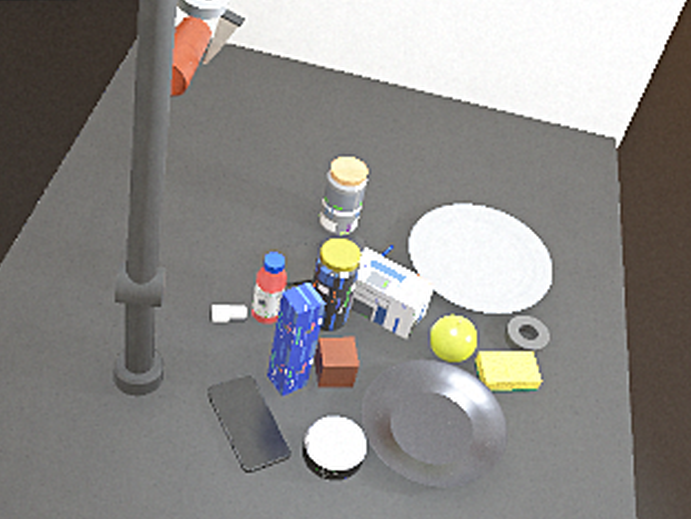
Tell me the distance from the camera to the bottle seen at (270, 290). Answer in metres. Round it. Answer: 1.5 metres
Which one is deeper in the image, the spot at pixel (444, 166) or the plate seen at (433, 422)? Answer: the spot at pixel (444, 166)
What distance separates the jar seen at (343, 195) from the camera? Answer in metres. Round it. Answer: 1.6 metres
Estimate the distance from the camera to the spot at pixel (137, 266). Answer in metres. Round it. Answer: 1.2 metres
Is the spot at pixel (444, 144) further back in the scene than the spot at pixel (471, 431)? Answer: yes
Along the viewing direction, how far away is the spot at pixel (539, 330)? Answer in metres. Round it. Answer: 1.6 metres
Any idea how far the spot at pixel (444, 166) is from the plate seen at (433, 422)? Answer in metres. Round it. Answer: 0.6 metres
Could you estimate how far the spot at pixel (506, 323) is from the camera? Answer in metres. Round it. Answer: 1.6 metres
